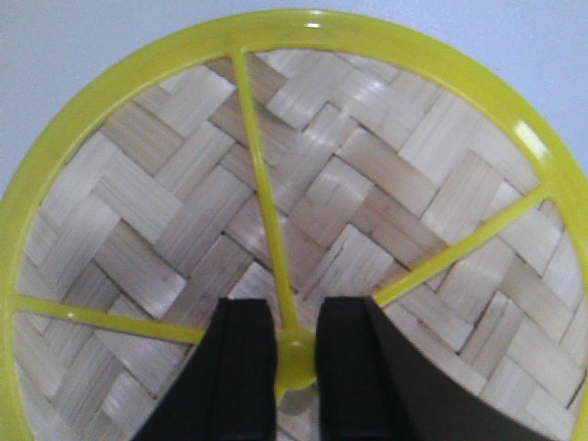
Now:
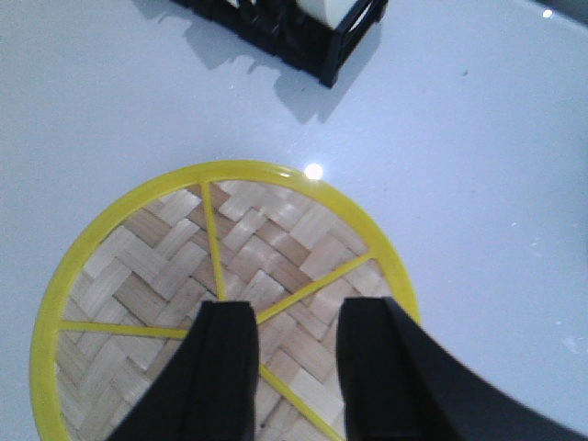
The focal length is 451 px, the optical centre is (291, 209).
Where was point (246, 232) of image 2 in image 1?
[320, 151]
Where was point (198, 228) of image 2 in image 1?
[233, 141]
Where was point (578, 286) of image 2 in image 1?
out of view
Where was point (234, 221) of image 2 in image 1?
[297, 129]
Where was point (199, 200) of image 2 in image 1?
[231, 88]
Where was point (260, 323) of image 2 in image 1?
hidden
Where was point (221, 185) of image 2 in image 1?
[270, 58]
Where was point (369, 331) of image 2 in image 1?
on the gripper
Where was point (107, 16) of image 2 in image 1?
out of view
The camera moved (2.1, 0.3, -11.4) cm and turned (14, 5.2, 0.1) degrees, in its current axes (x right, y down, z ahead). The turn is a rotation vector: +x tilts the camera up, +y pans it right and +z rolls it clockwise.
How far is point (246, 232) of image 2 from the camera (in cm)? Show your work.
Match in image 1: (320, 151)
Lens distortion: small
With the camera's turn undone = (320, 151) rotated by (-14, -5.2, -0.1) degrees = (279, 262)
Parallax in x = 279 - 246 = 33 px
Pixels from centre = 279 - 291 = -12 px
Depth = (focal length × move right - pixels from centre × move ahead) / parallax = (451 × 2.1 - (-12) × (-11.4)) / 33 = (947.1 - 136.8) / 33 = 810.3 / 33 = 24.6 cm
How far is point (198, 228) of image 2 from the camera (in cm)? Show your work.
Match in image 1: (233, 141)
Lens distortion: small
With the camera's turn undone = (233, 141) rotated by (-14, -5.2, -0.1) degrees = (191, 252)
Parallax in y = 252 - 228 = 24 px
Pixels from centre = 252 - 209 = 43 px
Depth = (focal length × move down - pixels from centre × move ahead) / parallax = (451 × 0.3 - 43 × (-11.4)) / 24 = (135.3 - (-490.2)) / 24 = 625.5 / 24 = 26.1 cm
